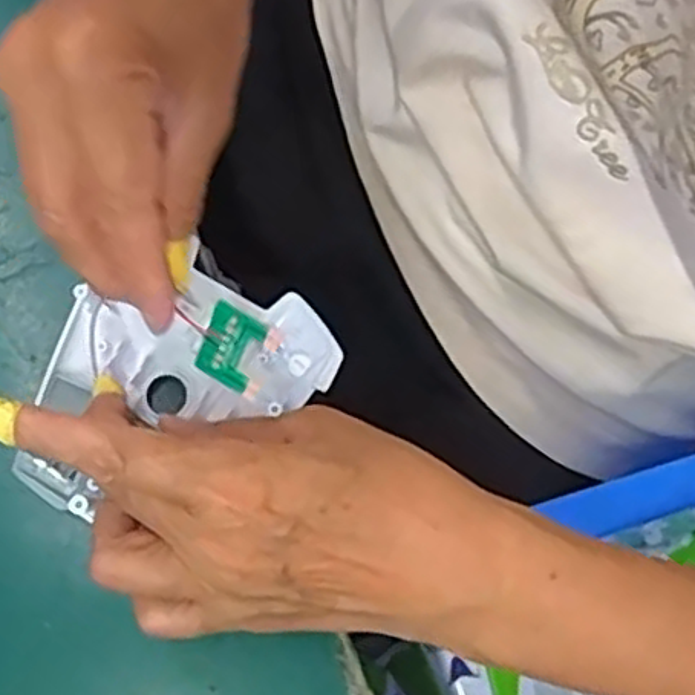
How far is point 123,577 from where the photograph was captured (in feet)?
0.916

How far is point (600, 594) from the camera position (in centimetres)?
27.7

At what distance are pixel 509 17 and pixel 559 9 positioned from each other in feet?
0.063

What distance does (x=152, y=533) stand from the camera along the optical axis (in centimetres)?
28.6

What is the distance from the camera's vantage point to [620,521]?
394 millimetres

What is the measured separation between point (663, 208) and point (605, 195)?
23mm

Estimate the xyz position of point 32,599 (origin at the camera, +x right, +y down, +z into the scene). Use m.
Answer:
(-0.115, 0.092, 0.319)

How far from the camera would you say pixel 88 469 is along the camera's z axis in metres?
0.265

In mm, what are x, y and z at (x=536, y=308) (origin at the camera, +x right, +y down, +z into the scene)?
(84, -18, 432)

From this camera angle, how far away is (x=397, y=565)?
0.897 ft

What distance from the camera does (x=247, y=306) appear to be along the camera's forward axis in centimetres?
34.0

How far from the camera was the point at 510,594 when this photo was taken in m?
0.274

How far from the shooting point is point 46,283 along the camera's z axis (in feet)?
1.146

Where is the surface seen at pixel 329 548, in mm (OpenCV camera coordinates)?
(-6, 60, 272)

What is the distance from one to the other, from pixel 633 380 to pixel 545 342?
4.1cm

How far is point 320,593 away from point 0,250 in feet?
0.622
